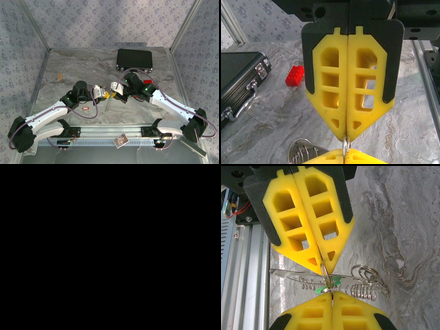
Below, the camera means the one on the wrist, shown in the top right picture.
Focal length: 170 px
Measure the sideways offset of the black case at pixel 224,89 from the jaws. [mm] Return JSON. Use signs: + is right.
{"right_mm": -264}
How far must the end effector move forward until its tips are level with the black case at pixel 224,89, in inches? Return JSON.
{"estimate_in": 10.9}
